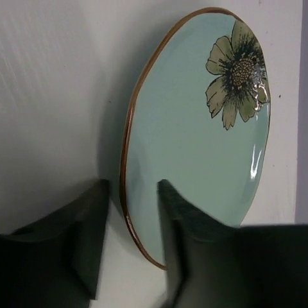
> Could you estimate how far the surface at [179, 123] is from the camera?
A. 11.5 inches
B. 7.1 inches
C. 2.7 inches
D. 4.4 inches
B
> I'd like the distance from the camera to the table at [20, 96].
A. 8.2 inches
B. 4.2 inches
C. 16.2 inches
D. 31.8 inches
B
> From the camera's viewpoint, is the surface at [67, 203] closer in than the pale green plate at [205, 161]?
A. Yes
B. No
A
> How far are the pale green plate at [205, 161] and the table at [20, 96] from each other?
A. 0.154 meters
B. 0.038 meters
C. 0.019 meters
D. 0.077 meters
A
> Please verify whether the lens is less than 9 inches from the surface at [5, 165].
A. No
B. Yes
B
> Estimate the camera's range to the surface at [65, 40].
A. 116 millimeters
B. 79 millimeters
A
